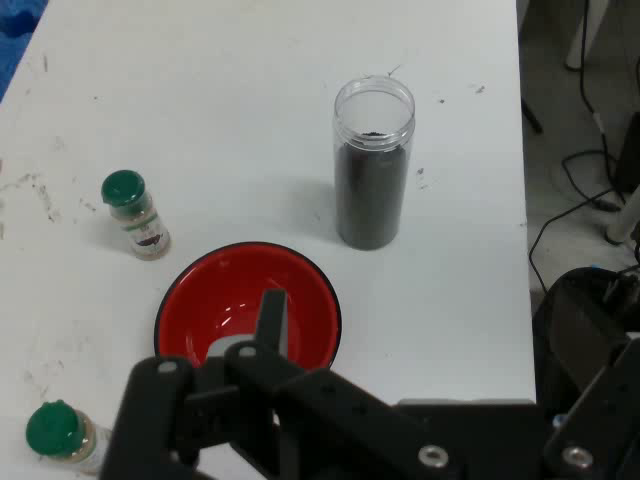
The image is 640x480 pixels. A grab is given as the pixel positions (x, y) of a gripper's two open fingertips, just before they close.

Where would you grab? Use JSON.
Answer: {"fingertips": [[322, 132], [425, 136]]}

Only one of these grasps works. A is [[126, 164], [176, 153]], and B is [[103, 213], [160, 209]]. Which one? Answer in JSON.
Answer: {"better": "B", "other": "misses"}

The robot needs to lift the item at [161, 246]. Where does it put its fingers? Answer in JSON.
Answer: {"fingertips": [[102, 222], [163, 189]]}

